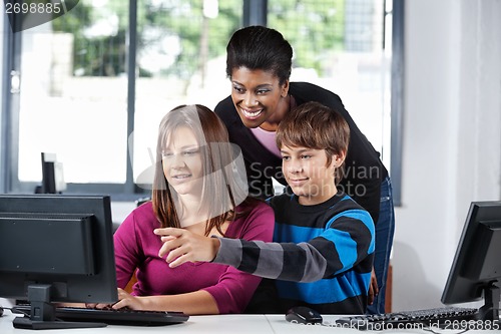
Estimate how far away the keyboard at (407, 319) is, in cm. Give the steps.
Edges: (335, 320), (479, 317)
Actual span ~ 31.4 cm
Span in the image = sqrt((479 - 335)**2 + (320 - 317)**2) = 144 px
Focal length ~ 1300 px
Depth = focal length * actual span / span in the image = 1300 * 31.4 / 144 = 283.5 cm
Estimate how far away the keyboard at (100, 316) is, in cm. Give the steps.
Edges: (12, 311), (188, 319)
Actual span ~ 37.7 cm
Span in the image = sqrt((188 - 12)**2 + (319 - 311)**2) = 176 px
Depth = focal length * actual span / span in the image = 1300 * 37.7 / 176 = 278.5 cm
